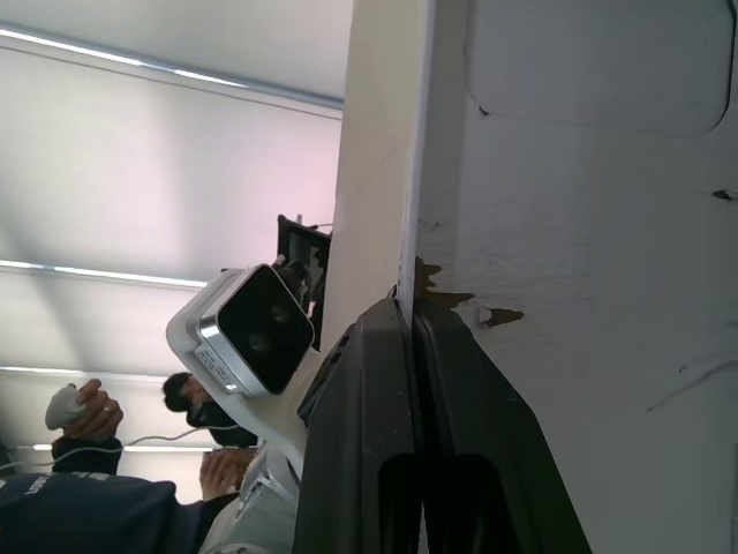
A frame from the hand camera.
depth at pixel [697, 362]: 12.9 cm.
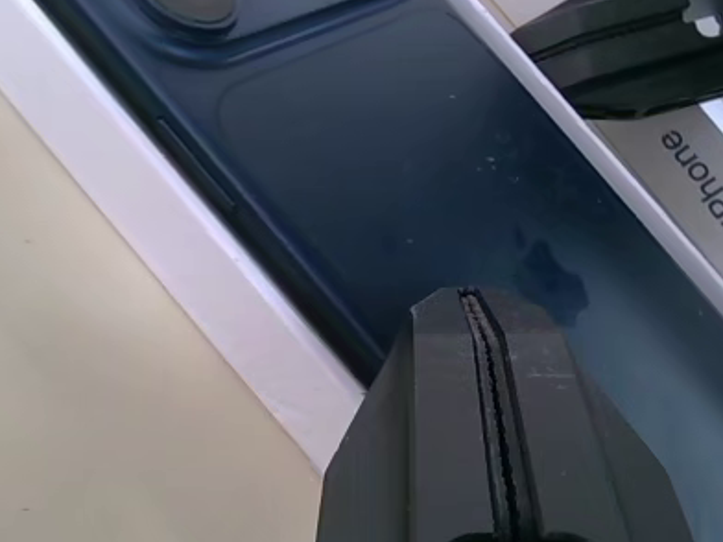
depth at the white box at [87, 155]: 11.5 cm.
